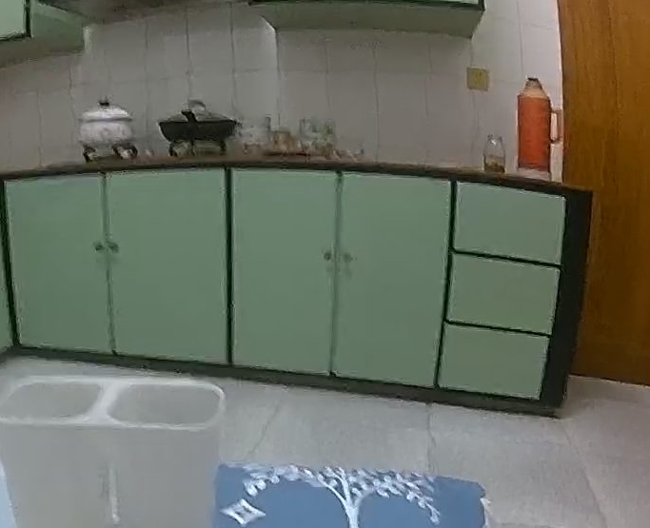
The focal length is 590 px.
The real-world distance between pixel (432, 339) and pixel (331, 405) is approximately 0.4 m.
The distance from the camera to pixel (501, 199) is 1.8 m.
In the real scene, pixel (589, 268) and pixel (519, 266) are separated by 0.7 m, point to point.
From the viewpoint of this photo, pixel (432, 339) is 1.9 m away.
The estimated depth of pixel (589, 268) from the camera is 2.4 m.
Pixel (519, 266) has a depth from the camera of 1.9 m.
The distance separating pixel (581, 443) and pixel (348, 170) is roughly 1.2 m.
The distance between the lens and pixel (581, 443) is 1.8 m.
